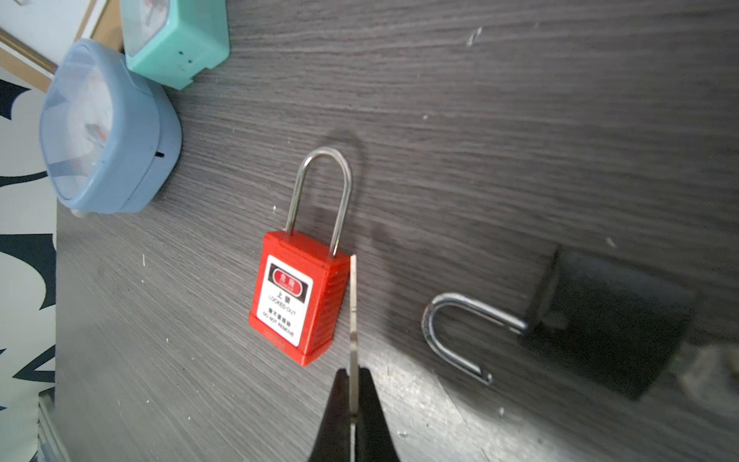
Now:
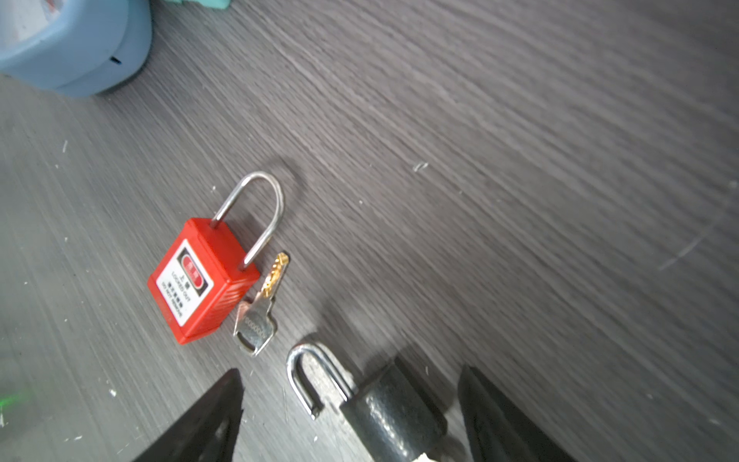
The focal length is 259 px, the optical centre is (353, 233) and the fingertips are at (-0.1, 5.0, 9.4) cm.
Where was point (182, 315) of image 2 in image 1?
[293, 334]
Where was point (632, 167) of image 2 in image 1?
out of view
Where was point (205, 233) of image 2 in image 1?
[285, 239]
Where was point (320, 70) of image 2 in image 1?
[328, 36]
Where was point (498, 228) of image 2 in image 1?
[609, 23]
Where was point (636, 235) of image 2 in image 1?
out of view
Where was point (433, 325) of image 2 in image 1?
[588, 183]
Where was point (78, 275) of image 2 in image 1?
[186, 366]
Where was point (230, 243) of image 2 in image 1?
[311, 242]
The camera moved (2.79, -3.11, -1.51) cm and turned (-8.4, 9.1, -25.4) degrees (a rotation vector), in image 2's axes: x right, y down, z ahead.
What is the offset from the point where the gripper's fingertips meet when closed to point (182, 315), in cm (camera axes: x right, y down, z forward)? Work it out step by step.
Match in image 1: (293, 334)
Lens distortion: small
With the camera's turn undone = (293, 334) rotated by (8.4, -9.1, 25.4) degrees = (221, 253)
Disparity in y = 253 - 315 = -62 px
Pixels from centre = 253 - 233 = 20 px
Depth = (focal length * move down - pixels from centre * move ahead) / disparity = (259 * (-3.11) - 20 * (-1.51)) / (-62) = (-805.49 - (-30.2)) / (-62) = -775.29 / (-62) = 12.5 cm
Right of the camera ≈ -8.2 cm
Down from the camera ≈ 3.7 cm
From the fingertips = (right, down, depth) - fingertips = (-8.2, 3.7, 12.5) - (-0.1, 5.0, 9.4) = (-8.1, -1.3, 3.1) cm
Between the fingers? no
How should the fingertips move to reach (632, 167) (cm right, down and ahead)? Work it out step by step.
Match in image 1: out of view, so can't triangulate
Estimated depth ≈ 8.2 cm
Right of the camera = (x - centre x) * depth / focal length = (632 - 353) * 8.2 / 259 = 8.8 cm
Down from the camera = (y - centre y) * depth / focal length = (167 - 233) * 8.2 / 259 = -2.1 cm
From the fingertips = (right, down, depth) - fingertips = (8.8, -2.1, 8.2) - (-0.1, 5.0, 9.4) = (8.9, -7.1, -1.2) cm
Between the fingers? no
